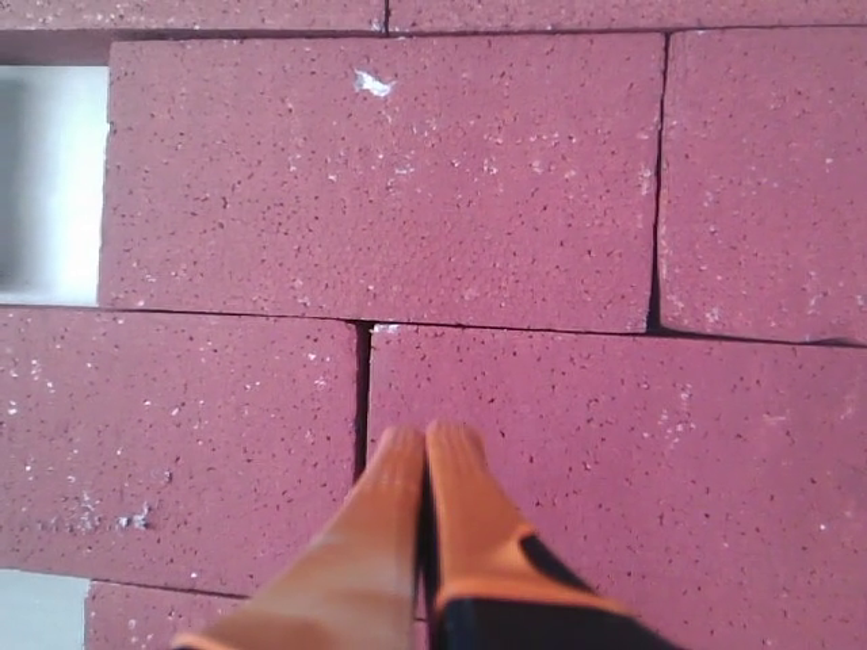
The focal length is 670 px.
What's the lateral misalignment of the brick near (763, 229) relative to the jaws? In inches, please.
Estimate: 5.0 in to the right.

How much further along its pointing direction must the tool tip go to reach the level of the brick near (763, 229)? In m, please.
Roughly 0.144 m ahead of the tips.

